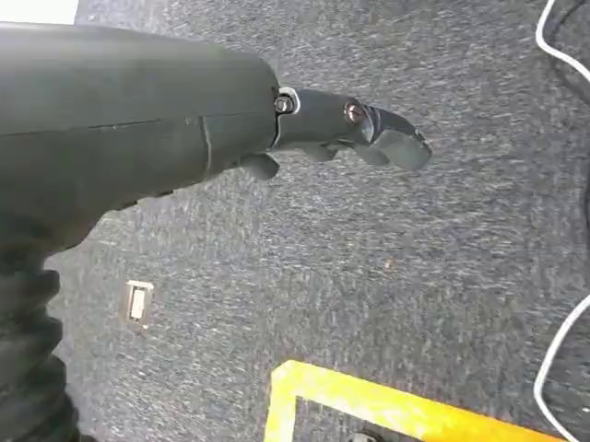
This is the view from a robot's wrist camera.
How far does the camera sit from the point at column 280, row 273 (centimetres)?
76.4 cm.
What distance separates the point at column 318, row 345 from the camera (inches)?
27.1 in from the camera.
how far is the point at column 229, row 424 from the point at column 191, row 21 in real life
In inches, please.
They're about 38.7 in apart.
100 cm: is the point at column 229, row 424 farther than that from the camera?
No
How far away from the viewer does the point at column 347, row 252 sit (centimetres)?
Looks like 68.8 cm.
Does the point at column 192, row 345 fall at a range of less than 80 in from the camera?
Yes
